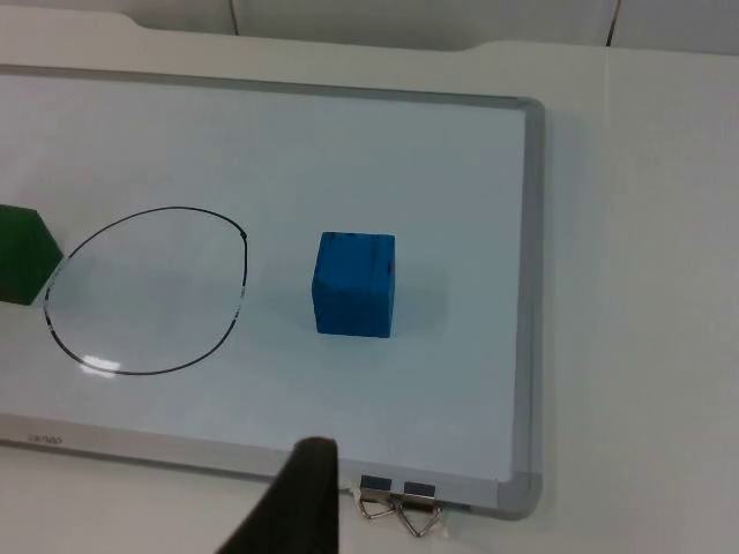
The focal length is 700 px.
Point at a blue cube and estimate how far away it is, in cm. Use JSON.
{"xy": [355, 284], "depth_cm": 42.9}
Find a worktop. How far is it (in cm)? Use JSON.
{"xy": [647, 231], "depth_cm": 52.9}
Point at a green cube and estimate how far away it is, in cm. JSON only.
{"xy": [23, 253], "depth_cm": 48.3}
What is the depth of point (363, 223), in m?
0.539
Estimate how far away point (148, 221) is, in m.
0.547
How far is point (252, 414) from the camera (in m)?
0.433
